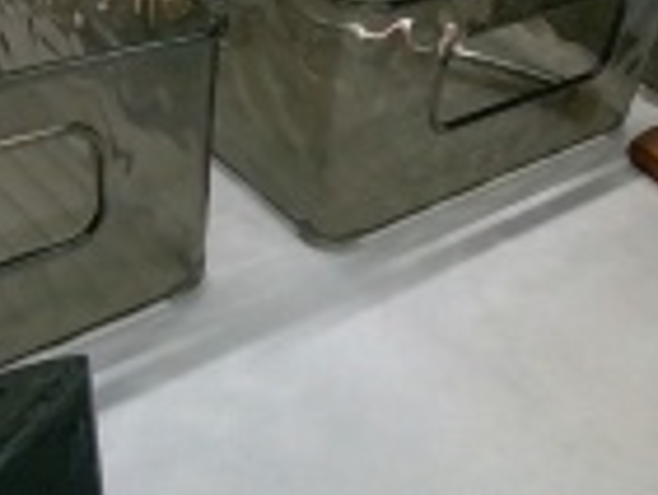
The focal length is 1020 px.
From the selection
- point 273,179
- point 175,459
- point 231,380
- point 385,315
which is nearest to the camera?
point 175,459

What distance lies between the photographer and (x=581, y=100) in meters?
0.342

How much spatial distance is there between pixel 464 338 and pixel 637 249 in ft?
0.257

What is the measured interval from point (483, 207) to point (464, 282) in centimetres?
4.0

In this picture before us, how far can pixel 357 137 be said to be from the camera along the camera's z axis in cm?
27.8

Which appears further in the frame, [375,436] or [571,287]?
[571,287]

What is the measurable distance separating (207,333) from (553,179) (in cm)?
14.0

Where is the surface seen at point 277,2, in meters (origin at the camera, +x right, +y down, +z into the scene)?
(-0.013, -0.063, 0.271)

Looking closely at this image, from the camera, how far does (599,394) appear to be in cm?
26.3

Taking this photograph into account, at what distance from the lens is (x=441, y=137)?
0.983 ft

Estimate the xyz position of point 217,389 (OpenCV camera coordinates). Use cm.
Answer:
(-2.7, 3.5, 24.9)

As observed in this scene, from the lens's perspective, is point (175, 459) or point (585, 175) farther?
point (585, 175)

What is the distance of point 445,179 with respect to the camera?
1.030 feet

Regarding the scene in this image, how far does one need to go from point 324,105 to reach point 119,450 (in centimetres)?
10.2

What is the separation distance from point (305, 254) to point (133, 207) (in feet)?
0.213

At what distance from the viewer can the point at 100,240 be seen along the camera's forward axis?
0.243 metres

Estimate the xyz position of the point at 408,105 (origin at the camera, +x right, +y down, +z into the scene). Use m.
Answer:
(0.022, -0.039, 0.282)

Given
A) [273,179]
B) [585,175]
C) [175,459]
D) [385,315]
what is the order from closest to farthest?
[175,459] → [385,315] → [273,179] → [585,175]

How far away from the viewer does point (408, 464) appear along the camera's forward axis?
23.7cm

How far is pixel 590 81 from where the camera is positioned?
0.336 m

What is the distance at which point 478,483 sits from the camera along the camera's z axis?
0.235 metres

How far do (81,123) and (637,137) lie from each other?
209 millimetres
